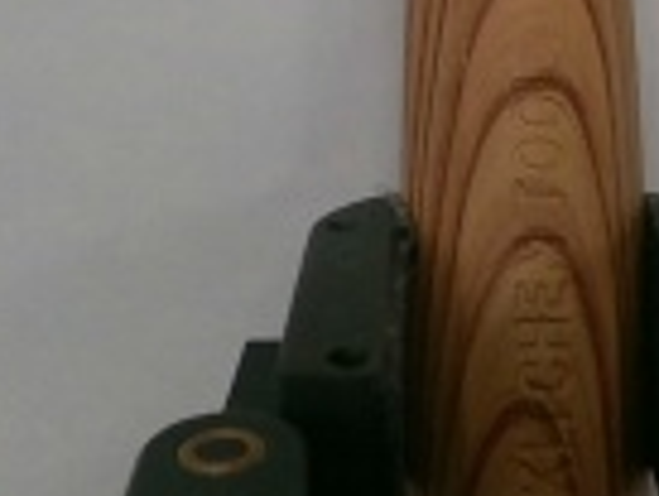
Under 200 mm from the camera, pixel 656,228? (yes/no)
yes
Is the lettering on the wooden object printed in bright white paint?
No, it's pressed into the wood.
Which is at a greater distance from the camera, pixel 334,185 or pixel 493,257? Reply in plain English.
Pixel 334,185, I'd say.
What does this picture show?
A brown wooden piece with curved dark grain and stamped letters sits between dark gripper parts against a plain pale grey background.
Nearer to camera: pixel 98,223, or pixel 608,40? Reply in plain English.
Pixel 608,40 is closer.
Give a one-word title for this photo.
Woodgrain
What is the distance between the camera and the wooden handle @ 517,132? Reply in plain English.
I'd say 89 mm.
